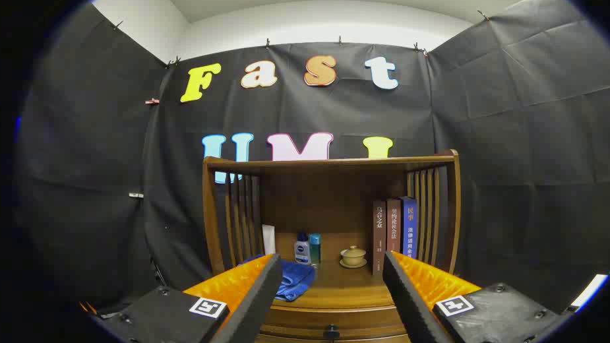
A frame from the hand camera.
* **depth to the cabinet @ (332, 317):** 38 cm.
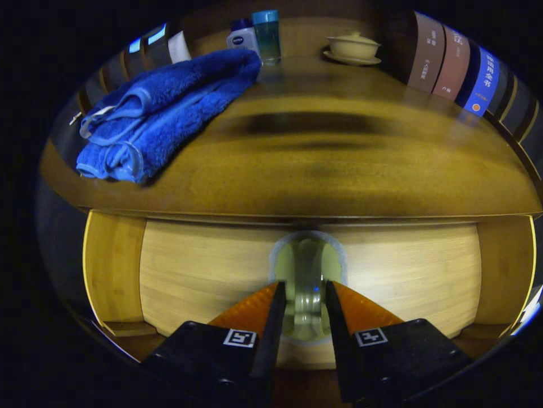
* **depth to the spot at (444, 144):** 8 cm.
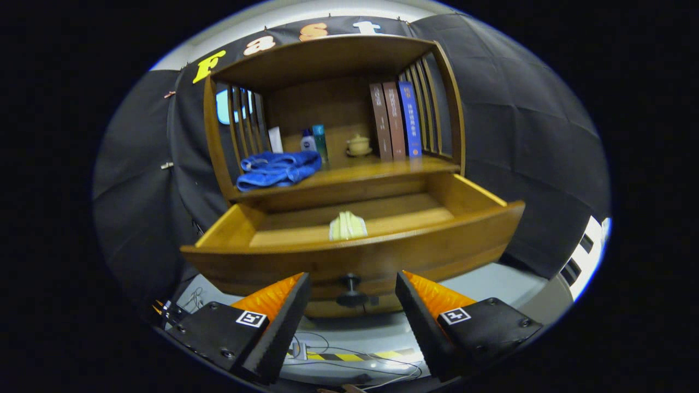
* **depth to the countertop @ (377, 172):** 36 cm.
